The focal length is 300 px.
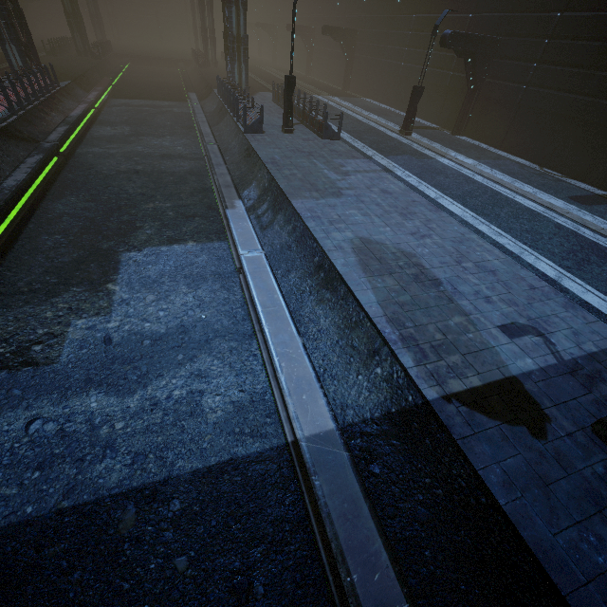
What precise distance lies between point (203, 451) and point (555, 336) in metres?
6.96

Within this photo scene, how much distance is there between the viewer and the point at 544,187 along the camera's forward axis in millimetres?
13391

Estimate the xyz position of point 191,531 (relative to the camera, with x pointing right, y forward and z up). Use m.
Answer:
(-1.51, 4.08, -3.07)

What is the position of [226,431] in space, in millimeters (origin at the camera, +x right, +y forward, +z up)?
(-1308, 5137, -2159)

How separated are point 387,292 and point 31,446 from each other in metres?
6.79

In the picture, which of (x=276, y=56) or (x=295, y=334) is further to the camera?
(x=276, y=56)

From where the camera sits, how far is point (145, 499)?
4.31 m

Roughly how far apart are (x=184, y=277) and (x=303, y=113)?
14.9m

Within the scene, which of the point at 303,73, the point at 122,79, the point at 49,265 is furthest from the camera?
the point at 303,73

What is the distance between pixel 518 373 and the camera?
5.26m

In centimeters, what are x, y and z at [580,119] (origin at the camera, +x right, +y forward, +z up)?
(1294, 1416, 856)

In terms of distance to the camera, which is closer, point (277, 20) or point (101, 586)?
point (101, 586)

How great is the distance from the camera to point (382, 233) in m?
8.68

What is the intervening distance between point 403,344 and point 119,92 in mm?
33058

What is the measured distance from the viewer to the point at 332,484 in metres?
4.01

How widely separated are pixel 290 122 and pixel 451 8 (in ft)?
48.2

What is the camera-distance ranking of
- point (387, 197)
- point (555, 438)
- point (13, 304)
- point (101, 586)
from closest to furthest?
1. point (101, 586)
2. point (555, 438)
3. point (13, 304)
4. point (387, 197)

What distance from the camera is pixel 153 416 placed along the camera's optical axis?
5.21 m

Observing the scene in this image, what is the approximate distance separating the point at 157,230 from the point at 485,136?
20110 millimetres

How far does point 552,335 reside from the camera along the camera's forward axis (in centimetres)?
608

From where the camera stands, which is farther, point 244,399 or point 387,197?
point 387,197

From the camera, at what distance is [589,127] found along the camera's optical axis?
1401cm

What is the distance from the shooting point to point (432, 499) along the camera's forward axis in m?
4.24
